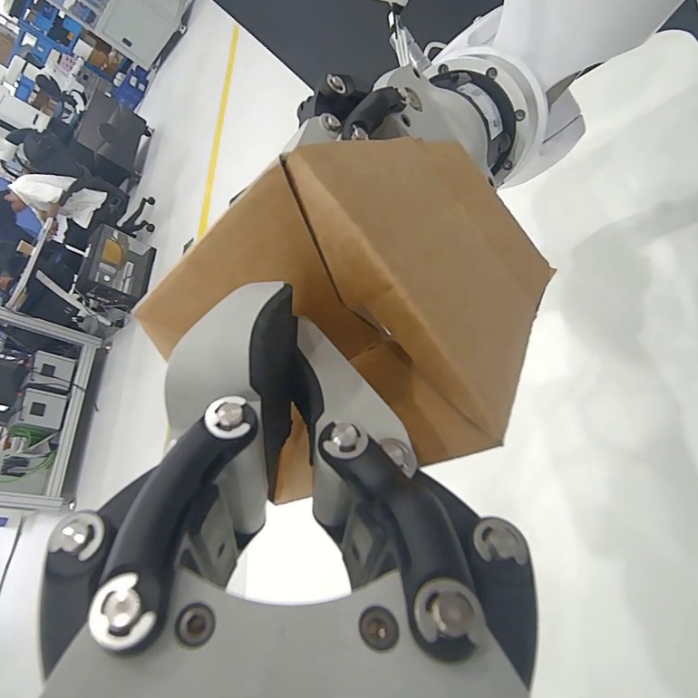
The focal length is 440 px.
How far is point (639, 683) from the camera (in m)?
0.26
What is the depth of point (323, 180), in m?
0.10
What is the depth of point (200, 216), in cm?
276.7
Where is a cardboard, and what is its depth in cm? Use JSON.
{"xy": [396, 247], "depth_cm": 10.8}
